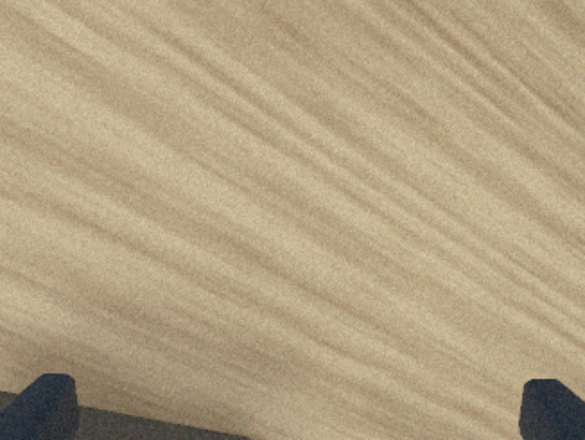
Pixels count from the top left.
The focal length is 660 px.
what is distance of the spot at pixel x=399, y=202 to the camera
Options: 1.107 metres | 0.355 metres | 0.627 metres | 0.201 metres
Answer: 0.201 metres
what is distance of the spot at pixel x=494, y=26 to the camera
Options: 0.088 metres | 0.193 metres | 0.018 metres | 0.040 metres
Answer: 0.193 metres
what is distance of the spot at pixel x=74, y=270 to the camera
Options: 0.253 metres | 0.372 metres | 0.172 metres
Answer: 0.172 metres
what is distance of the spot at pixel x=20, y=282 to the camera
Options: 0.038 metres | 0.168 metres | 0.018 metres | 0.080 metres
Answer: 0.168 metres
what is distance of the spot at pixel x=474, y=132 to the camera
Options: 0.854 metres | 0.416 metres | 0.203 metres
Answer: 0.203 metres
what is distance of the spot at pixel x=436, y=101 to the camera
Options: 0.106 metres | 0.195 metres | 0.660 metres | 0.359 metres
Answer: 0.195 metres
